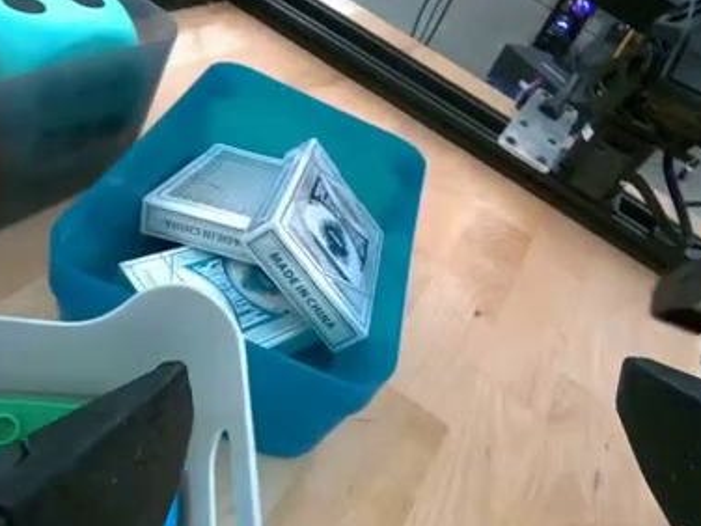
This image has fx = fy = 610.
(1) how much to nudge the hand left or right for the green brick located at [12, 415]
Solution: left: 11 cm
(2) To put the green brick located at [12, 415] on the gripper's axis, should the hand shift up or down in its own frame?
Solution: down
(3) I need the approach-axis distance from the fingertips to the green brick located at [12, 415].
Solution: approx. 6 cm
